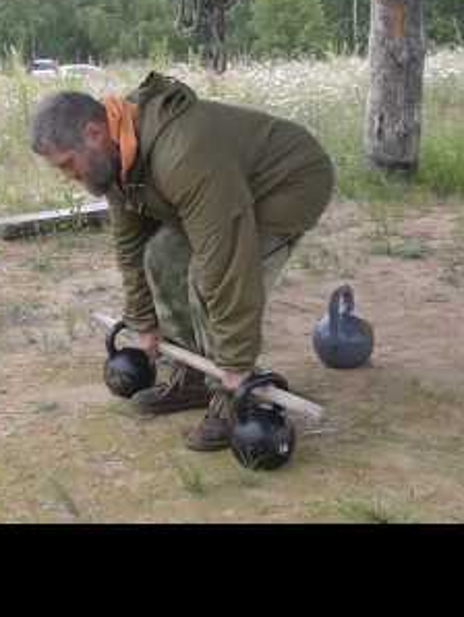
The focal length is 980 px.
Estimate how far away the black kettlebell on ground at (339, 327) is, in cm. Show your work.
Endpoints: (344, 284), (344, 369)
Physical size ≈ 40.4 cm
Size in the image = 369 − 284 = 85 px
Distance = focal length × physical size ÷ size in the image = 980 × 40.4 ÷ 85 = 465.8 cm
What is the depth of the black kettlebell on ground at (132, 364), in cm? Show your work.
Endpoints: (122, 320), (122, 398)
Physical size ≈ 34.5 cm
Size in the image = 398 − 320 = 78 px
Distance = focal length × physical size ÷ size in the image = 980 × 34.5 ÷ 78 = 433.5 cm
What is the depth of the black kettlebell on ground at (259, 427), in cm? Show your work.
Endpoints: (263, 371), (263, 470)
Physical size ≈ 36.3 cm
Size in the image = 470 − 371 = 99 px
Distance = focal length × physical size ÷ size in the image = 980 × 36.3 ÷ 99 = 359.3 cm
